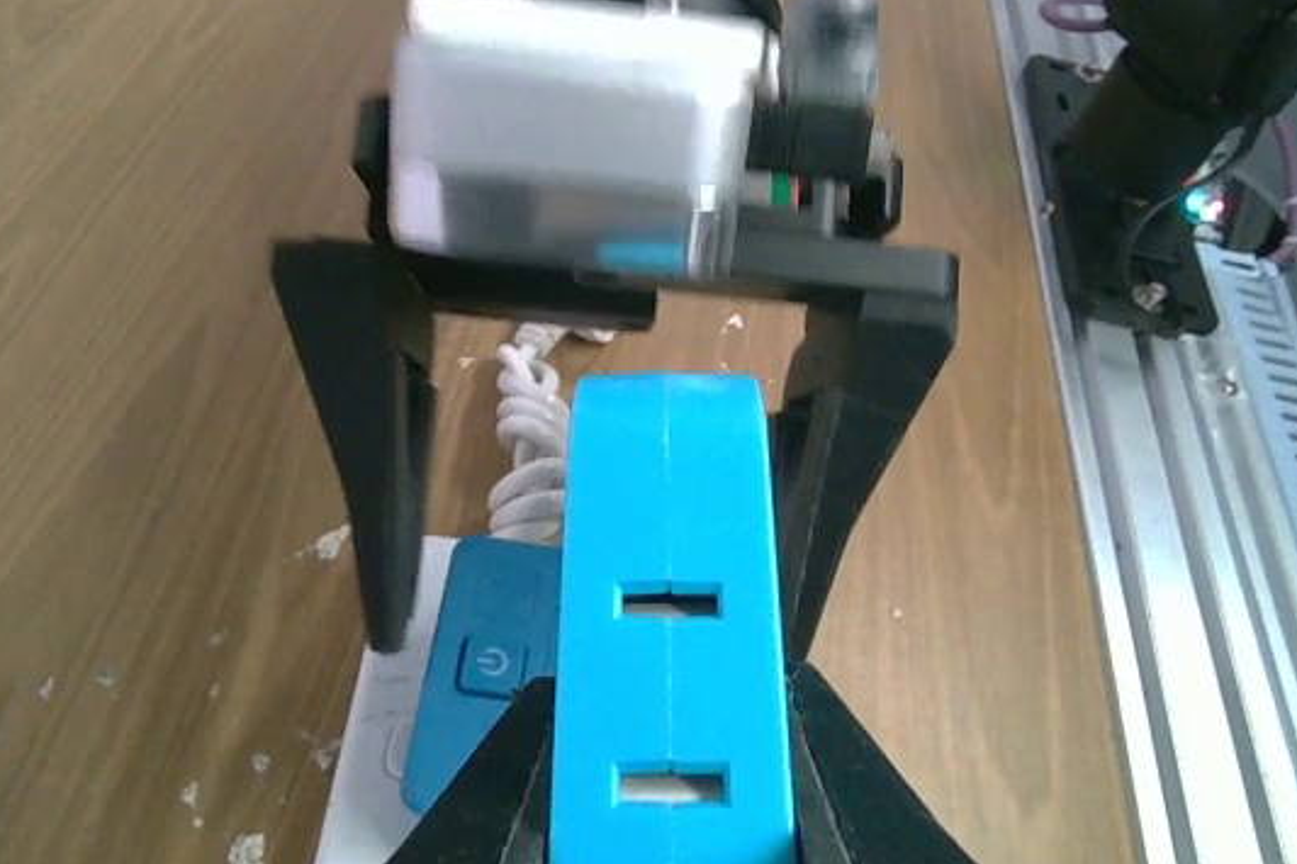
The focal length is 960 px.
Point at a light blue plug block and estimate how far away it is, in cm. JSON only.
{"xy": [663, 697], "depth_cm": 7.4}
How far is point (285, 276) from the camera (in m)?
0.160
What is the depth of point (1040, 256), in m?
0.452
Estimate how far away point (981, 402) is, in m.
0.388
